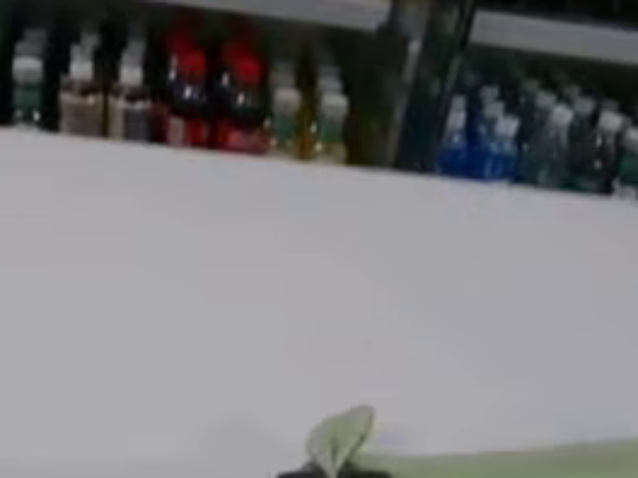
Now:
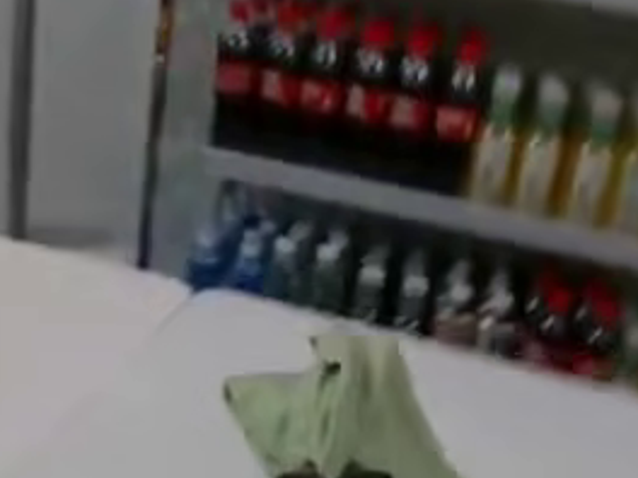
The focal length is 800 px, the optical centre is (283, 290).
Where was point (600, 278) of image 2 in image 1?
[243, 34]
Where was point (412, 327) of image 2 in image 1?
[32, 121]
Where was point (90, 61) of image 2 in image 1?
out of view
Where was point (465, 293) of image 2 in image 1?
[86, 71]
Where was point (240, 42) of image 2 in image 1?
out of view
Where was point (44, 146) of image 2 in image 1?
out of view
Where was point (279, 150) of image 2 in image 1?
out of view
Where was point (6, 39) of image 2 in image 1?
out of view
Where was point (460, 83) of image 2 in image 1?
out of view
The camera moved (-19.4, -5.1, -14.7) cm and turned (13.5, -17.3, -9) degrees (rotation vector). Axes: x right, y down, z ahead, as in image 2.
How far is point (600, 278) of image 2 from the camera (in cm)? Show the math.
In image 1: (243, 34)
Lens distortion: small
Without the rotation = (243, 34) rotated by (-13.5, 17.3, 9) degrees = (511, 242)
Shift in x = 511 − 600 = -89 px
Pixels from centre = 511 − 283 = 228 px
Depth = (focal length × move right − pixels from centre × move ahead) / shift = (800 × (-19.4) − 228 × (-14.7)) / (-89) = (-15520 − (-3351.6)) / (-89) = -12168.4 / (-89) = 136.7 cm
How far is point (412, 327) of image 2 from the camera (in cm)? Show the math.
In image 1: (32, 121)
Lens distortion: small
Without the rotation = (32, 121) rotated by (-13.5, 17.3, 9) degrees = (297, 299)
Shift in x = 297 − 412 = -115 px
Pixels from centre = 297 − 283 = 14 px
Depth = (focal length × move right − pixels from centre × move ahead) / shift = (800 × (-19.4) − 14 × (-14.7)) / (-115) = (-15520 − (-205.8)) / (-115) = -15314.2 / (-115) = 133.2 cm
